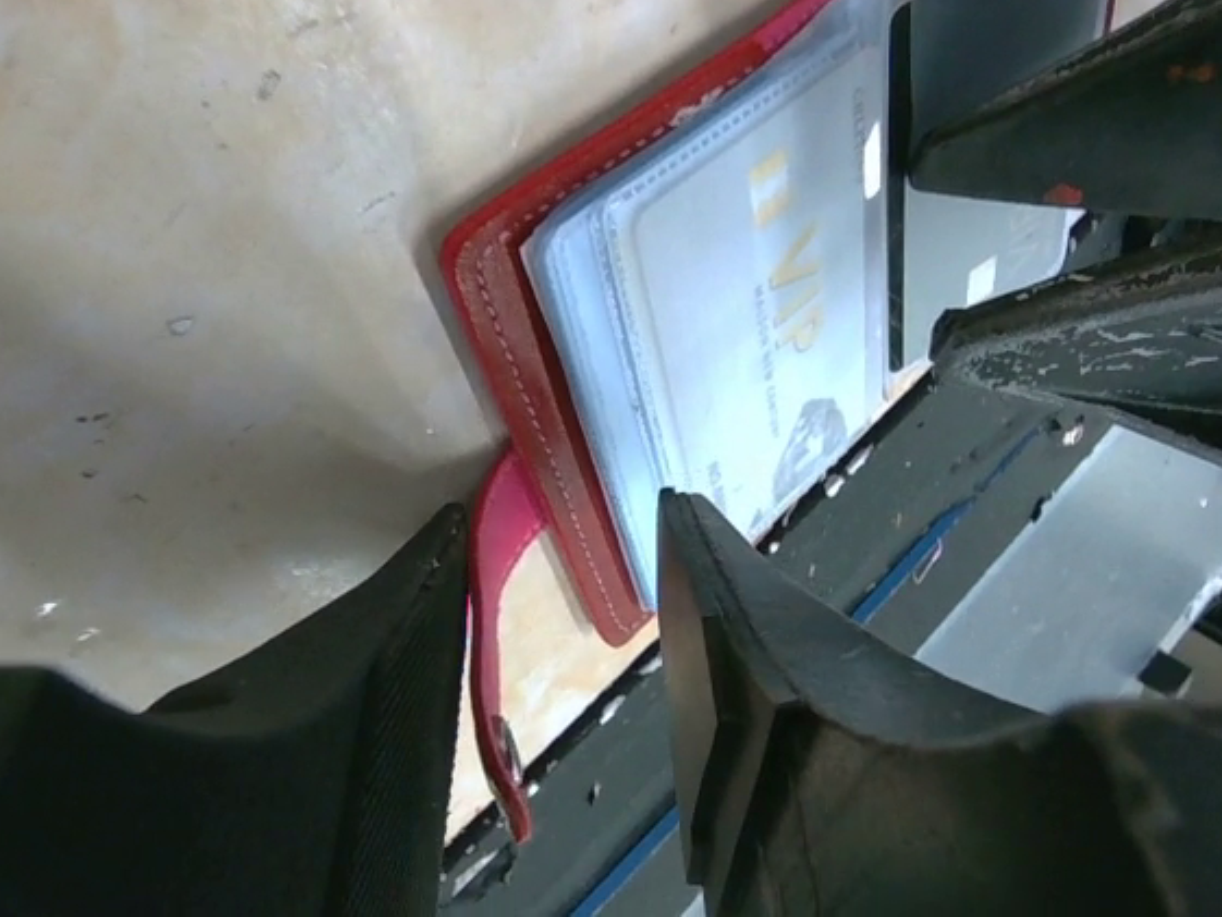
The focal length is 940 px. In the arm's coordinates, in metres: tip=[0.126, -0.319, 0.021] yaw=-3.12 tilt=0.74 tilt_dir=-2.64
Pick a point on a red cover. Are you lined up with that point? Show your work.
Red cover: at (484, 269)
Where the gripper would land if it went straight down: (546, 495)
Gap right in the picture: about -0.010 m
Gap up in the picture: about 0.042 m
Picture right, in the arm's axes = (cos(yaw), sin(yaw)) = (cos(-3.12), sin(-3.12)) = (-1.000, -0.022)
Picture up, in the arm's axes = (-sin(yaw), cos(yaw)) = (0.022, -1.000)
Move = gap right * picture right + gap up * picture up = -0.010 * (-1.000, -0.022) + 0.042 * (0.022, -1.000) = (0.011, -0.042) m
Target = tip + move = (0.126, -0.319) + (0.011, -0.042) = (0.137, -0.361) m
Length of the move = sqrt(0.011^2 + (-0.042)^2) = 0.043 m
Lined up (within 0.02 m)? 0.043 >= 0.02, so no
